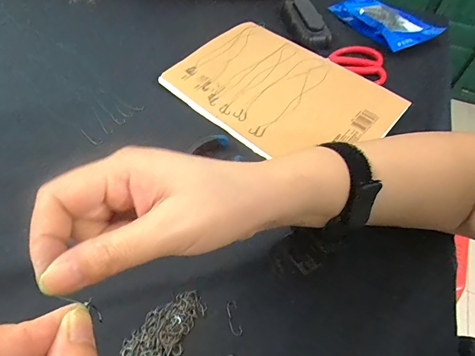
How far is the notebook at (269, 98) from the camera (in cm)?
41.8
